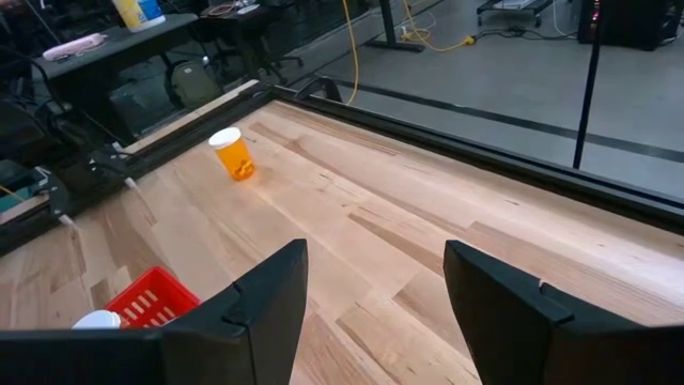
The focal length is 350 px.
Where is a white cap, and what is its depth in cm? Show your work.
Pixel: (227, 137)
Endpoints: (210, 145), (239, 130)
Span in pixels = √((239 − 210)² + (145 − 130)²) = 33 px
True span ≈ 4.4 cm
Depth = focal length × true span ÷ span in pixels = 350 × 4.4 ÷ 33 = 46.7 cm
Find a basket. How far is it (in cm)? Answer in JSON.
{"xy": [155, 299], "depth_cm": 31.7}
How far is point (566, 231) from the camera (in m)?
0.300
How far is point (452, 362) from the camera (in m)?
0.245
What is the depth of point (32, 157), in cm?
50.1
